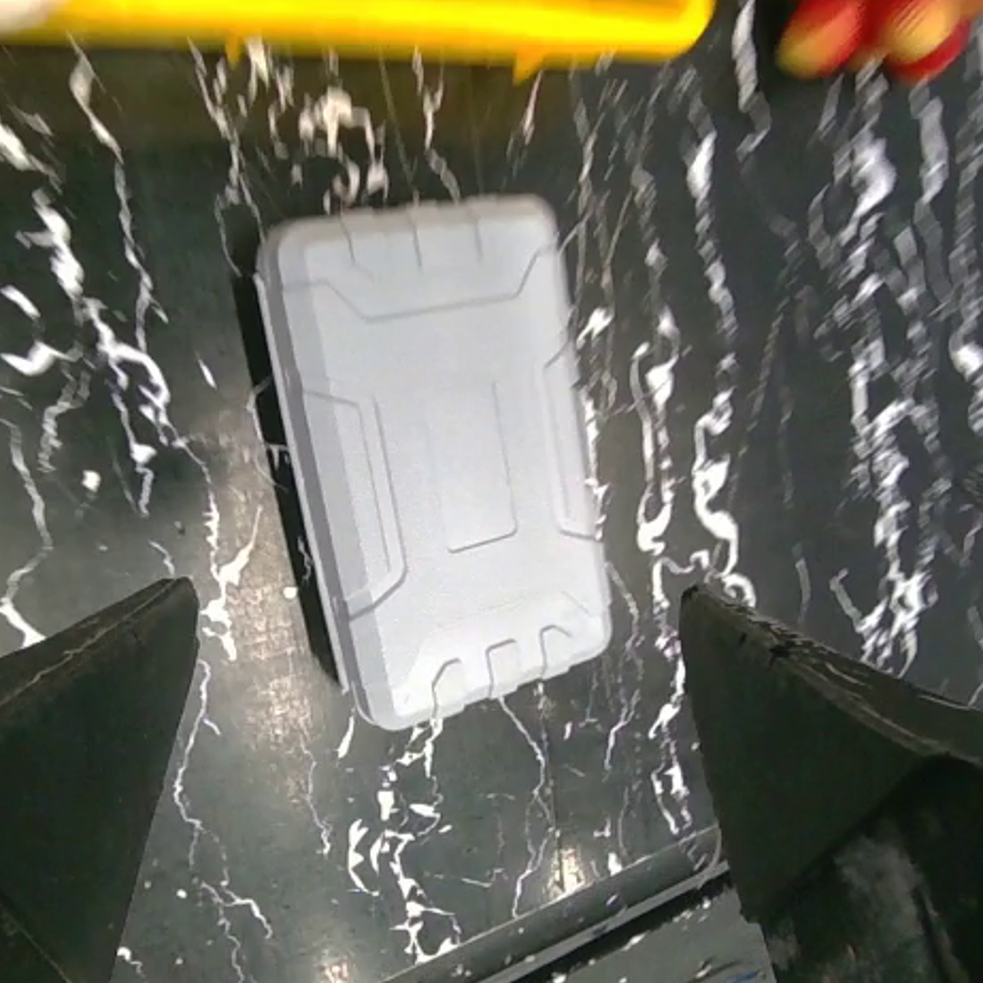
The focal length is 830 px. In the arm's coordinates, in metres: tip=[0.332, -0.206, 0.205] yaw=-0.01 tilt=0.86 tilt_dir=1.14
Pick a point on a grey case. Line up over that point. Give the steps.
Grey case: pixel (424, 360)
Where the gripper would land: (217, 492)
Gap right in the image: about 0.067 m
Gap up in the image: about 0.052 m
Image right, in the arm's axes = (cos(yaw), sin(yaw)) = (cos(-0.01), sin(-0.01)) = (1.000, -0.010)
Image up, in the arm's axes = (-sin(yaw), cos(yaw)) = (0.010, 1.000)
Move = gap right * image right + gap up * image up = 0.067 * (1.000, -0.010) + 0.052 * (0.010, 1.000) = (0.068, 0.051) m
New position = tip + move = (0.332, -0.206) + (0.068, 0.051) = (0.400, -0.155) m
Length of the move = sqrt(0.068^2 + 0.051^2) = 0.085 m
Lined up already (within 0.02 m)? 0.085 >= 0.02, so no
